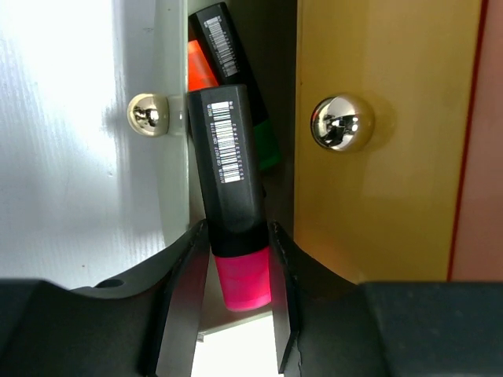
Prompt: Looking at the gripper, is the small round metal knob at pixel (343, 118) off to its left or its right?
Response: right

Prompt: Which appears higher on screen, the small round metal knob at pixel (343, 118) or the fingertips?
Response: the small round metal knob at pixel (343, 118)

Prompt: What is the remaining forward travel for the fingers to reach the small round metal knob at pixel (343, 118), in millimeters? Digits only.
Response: 5

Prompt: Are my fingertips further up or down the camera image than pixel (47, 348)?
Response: up

